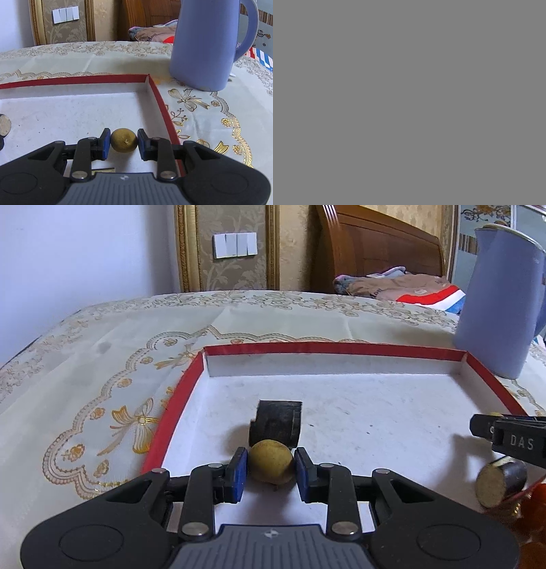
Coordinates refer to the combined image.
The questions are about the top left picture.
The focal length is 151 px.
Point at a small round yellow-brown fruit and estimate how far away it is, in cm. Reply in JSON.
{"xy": [123, 142], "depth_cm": 12.5}
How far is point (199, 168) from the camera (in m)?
0.06
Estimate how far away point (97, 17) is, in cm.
98.8
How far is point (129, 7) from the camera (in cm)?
99.4
